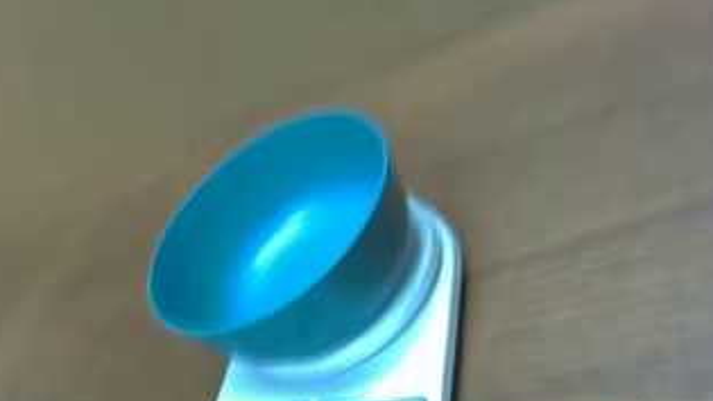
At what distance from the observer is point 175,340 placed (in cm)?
56.3

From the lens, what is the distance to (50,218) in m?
0.878

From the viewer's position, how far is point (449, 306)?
418 mm

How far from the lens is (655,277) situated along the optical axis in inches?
15.56

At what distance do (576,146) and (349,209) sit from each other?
5.76 inches

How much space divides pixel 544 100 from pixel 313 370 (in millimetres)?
258

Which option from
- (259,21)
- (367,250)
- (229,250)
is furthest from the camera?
(259,21)

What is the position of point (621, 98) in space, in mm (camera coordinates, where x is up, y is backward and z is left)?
(64, -502, -165)

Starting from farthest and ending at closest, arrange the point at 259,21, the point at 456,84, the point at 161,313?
1. the point at 259,21
2. the point at 456,84
3. the point at 161,313

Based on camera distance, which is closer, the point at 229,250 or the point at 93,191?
the point at 229,250

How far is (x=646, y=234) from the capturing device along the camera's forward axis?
0.416 meters

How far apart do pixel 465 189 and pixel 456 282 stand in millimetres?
98

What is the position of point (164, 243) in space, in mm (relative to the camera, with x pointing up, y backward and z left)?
(-28, -463, 124)

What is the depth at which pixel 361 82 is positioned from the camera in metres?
0.697

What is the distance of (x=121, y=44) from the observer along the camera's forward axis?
734mm

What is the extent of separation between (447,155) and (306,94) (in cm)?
22.7

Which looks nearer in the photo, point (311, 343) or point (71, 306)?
point (311, 343)

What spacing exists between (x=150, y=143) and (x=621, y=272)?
574mm

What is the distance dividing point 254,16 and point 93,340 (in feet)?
1.084

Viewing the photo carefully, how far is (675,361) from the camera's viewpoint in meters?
0.358

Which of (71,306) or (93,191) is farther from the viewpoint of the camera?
(93,191)

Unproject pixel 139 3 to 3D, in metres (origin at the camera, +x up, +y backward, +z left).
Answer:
(0.192, -0.693, 0.210)

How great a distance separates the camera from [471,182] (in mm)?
517
